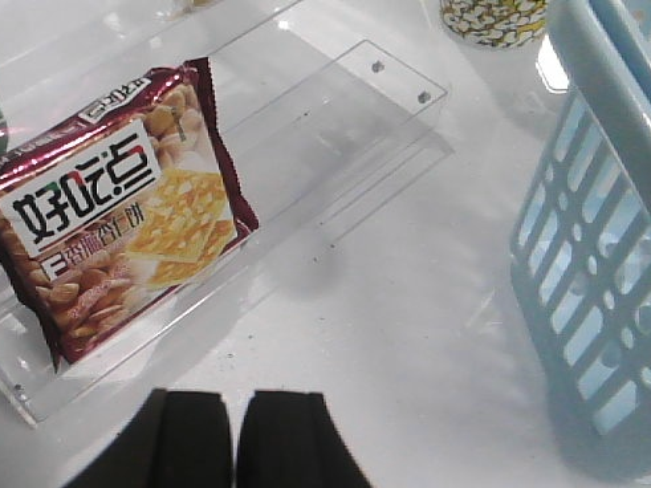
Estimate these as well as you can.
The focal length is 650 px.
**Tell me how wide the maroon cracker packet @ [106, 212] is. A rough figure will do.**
Somewhere near 13 cm.

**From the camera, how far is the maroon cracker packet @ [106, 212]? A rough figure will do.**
Roughly 33 cm from the viewpoint.

